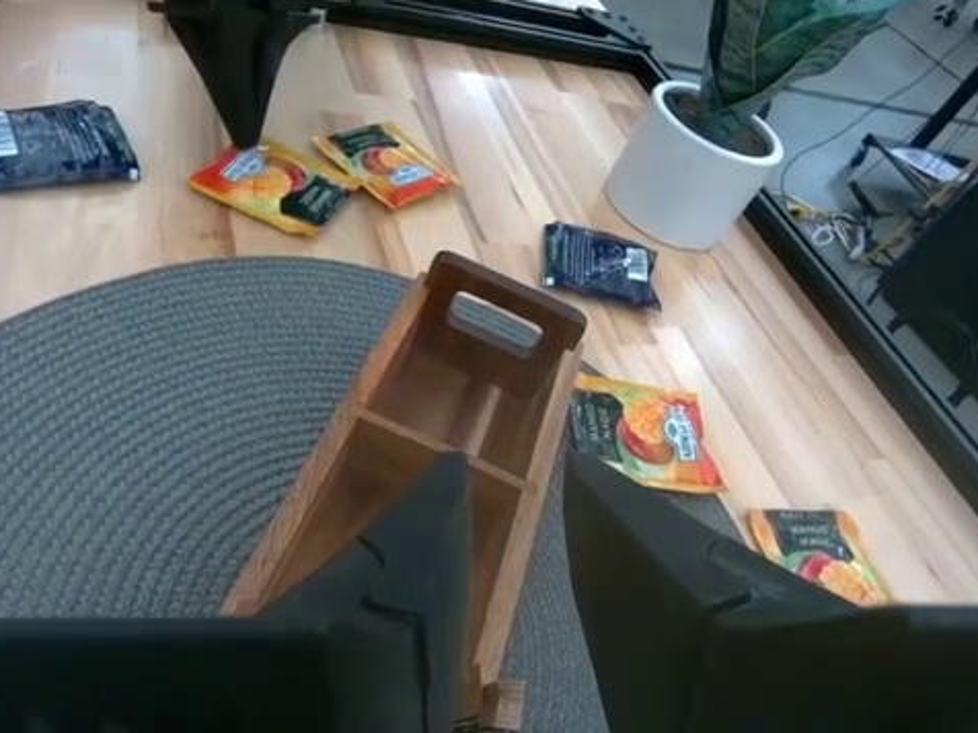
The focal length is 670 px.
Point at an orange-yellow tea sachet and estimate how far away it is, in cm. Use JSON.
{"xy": [286, 189], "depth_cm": 37.2}
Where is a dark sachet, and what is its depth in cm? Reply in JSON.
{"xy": [596, 263], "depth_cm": 40.8}
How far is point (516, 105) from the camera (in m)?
0.526
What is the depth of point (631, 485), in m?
0.091
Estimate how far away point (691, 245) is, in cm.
46.1
